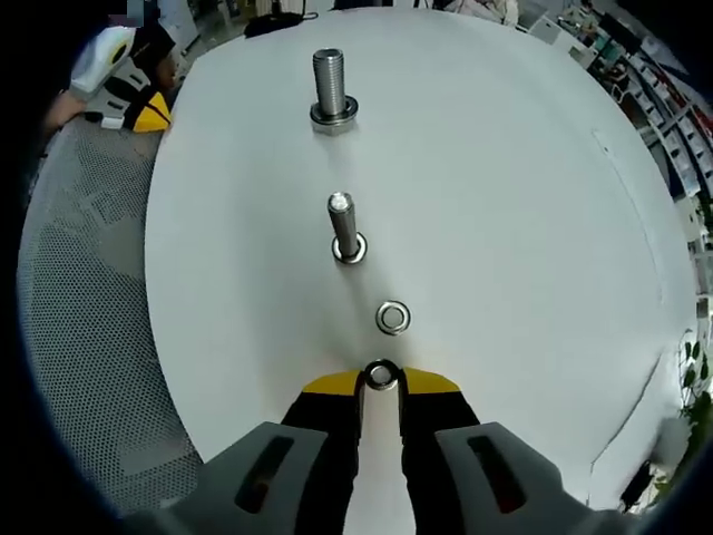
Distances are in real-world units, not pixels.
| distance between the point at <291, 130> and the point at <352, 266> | 4.9 in. |
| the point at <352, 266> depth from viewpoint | 5.4 in. |
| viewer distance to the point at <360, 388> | 3.6 in. |
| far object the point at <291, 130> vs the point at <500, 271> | The point at <291, 130>. |
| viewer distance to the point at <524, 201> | 6.1 in. |
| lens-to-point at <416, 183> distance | 6.0 in. |
